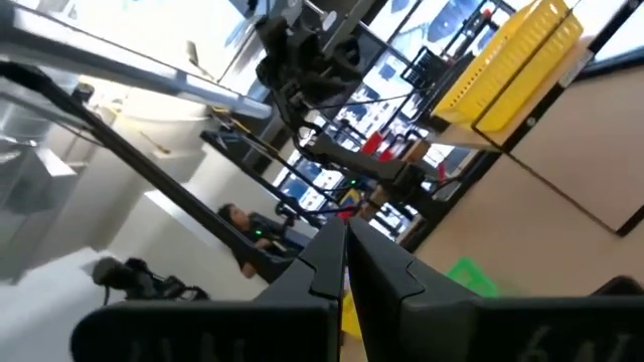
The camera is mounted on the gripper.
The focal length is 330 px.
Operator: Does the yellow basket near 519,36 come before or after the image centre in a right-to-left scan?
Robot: Before
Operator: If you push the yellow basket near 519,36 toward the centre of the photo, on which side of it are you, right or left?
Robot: Right
